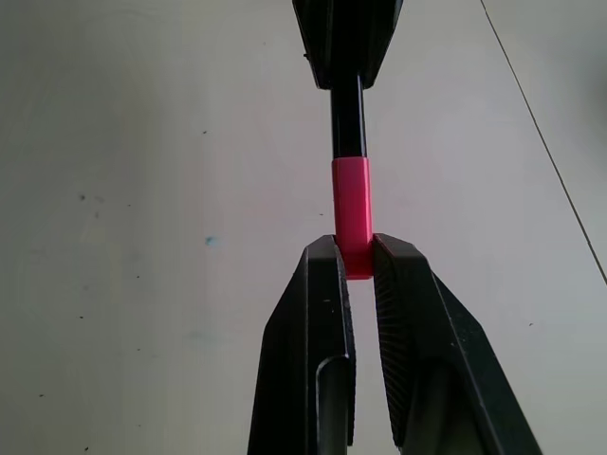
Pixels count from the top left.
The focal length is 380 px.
Tell me how long the cap is, end to end. about 3.3 centimeters
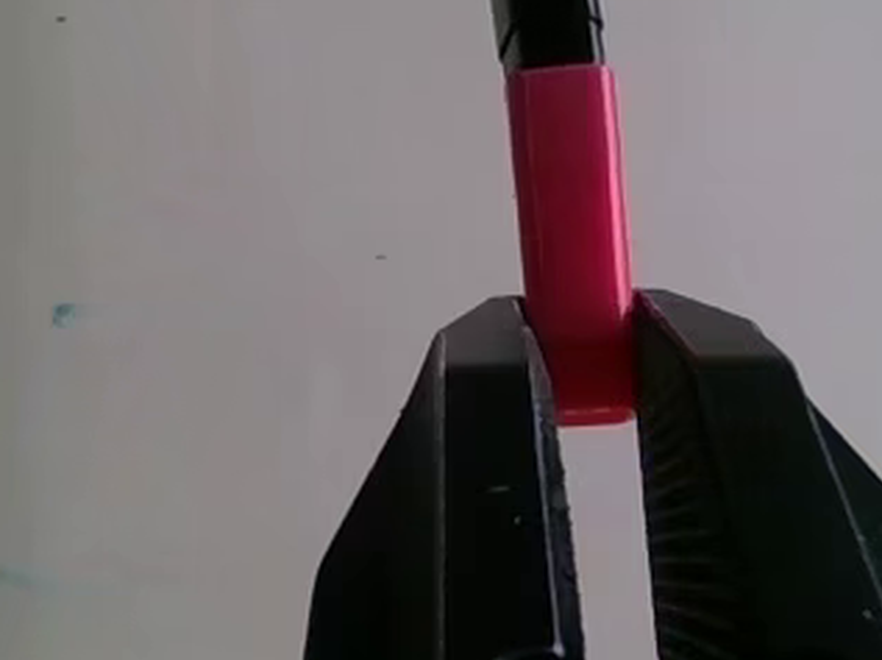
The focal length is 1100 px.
Tell me how long the red cap is, end to end. about 3.3 centimeters
